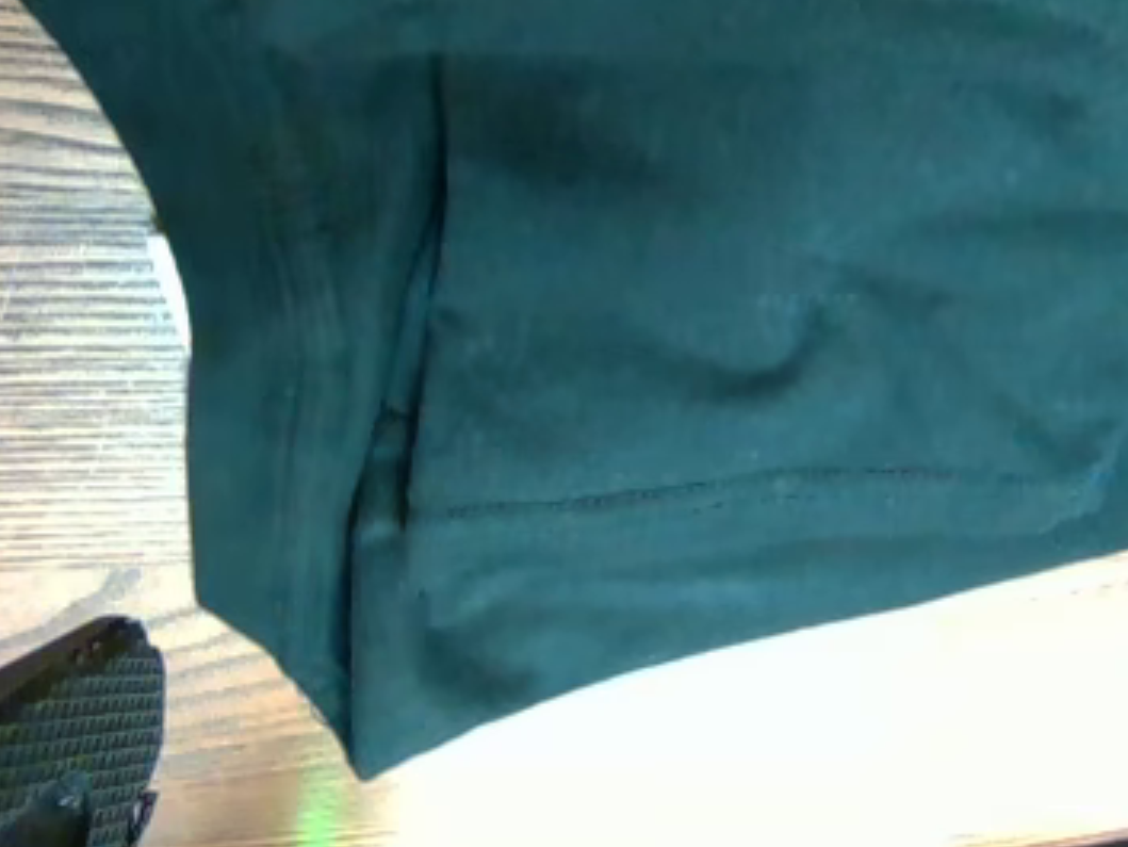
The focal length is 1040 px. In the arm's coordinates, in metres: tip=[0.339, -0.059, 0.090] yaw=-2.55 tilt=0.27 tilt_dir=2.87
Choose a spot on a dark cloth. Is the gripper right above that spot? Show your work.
Dark cloth: at (905, 164)
Spot straight below the gripper: (553, 160)
Error right in the image ≈ 0.060 m
Error up in the image ≈ -0.004 m
Image right, in the arm's axes = (cos(yaw), sin(yaw)) = (cos(-2.55), sin(-2.55)) = (-0.830, -0.558)
Image up, in the arm's axes = (-sin(yaw), cos(yaw)) = (0.558, -0.830)
Move = error right × image right + error up × image up = 0.060 × (-0.830, -0.558) + (-0.004) × (0.558, -0.830) = (-0.052, -0.030) m
Goal = tip + move = (0.339, -0.059) + (-0.052, -0.030) = (0.287, -0.089) m
Length of the move = √((-0.052)² + (-0.030)²) = 0.060 m
Lined up (within 0.02 m)? 0.060 ≥ 0.02, so no
